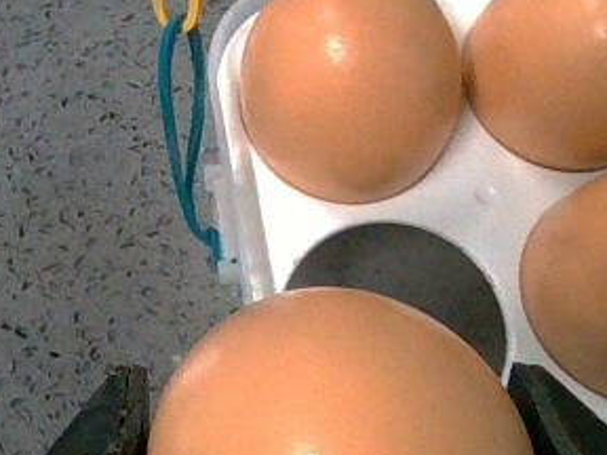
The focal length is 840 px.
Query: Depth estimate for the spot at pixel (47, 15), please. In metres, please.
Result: It's 0.194 metres away.
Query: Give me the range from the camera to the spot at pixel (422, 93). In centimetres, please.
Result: I'd estimate 14.3 centimetres.
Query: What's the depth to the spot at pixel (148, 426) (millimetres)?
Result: It's 93 millimetres away.
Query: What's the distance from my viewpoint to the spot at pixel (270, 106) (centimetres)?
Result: I'd say 14.4 centimetres.
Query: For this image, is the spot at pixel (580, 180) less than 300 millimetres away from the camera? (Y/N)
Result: Y
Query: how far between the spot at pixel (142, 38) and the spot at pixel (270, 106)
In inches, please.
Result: Just about 2.5 inches.
